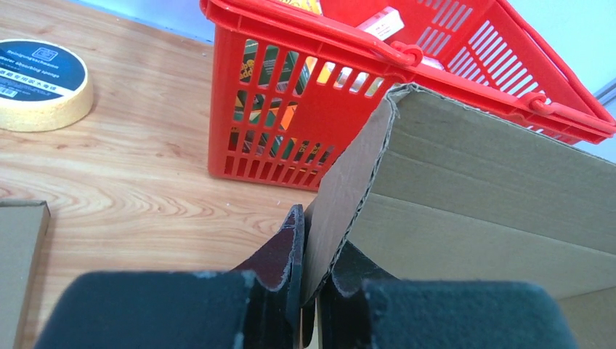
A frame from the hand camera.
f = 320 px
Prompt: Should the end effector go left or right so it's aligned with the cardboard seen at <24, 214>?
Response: left

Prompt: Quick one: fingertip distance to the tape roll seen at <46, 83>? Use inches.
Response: 14 in

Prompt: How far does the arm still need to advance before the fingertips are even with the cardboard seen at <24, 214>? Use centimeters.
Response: 6 cm

